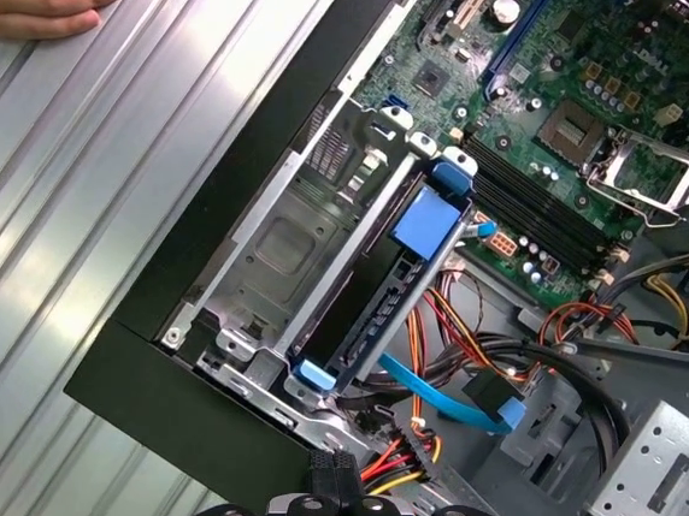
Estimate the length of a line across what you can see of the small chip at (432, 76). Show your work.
Physical size ≈ 2.3 cm
Edge pixels: (422, 92), (439, 67)
Apparent size = √((439 − 422)² + (92 − 67)²) = 30 px
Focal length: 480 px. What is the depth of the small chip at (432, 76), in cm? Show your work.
Depth = focal length × physical size ÷ apparent size = 480 × 2.3 ÷ 30 = 36.8 cm
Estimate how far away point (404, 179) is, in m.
0.213
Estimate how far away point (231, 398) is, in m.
0.190
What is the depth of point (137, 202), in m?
0.360
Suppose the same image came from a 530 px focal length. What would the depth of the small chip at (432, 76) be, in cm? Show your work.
Depth = focal length × physical size ÷ apparent size = 530 × 2.3 ÷ 30 = 40.6 cm
